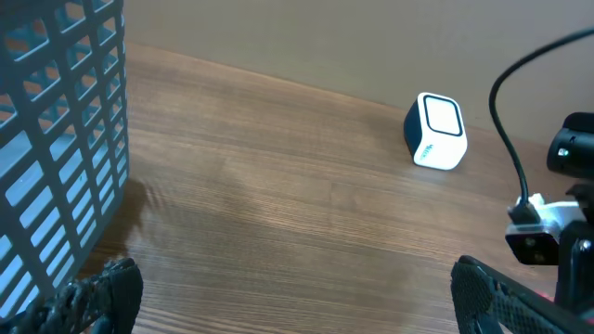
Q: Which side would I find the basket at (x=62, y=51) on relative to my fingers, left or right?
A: left
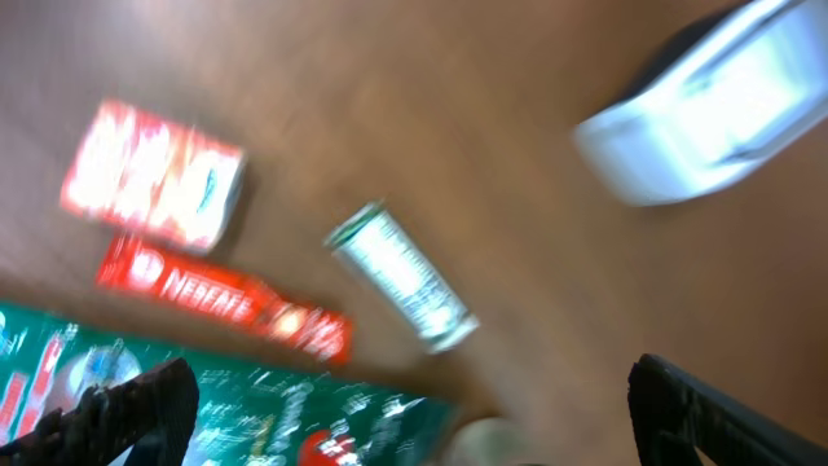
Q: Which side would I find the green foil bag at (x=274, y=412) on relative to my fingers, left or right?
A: left
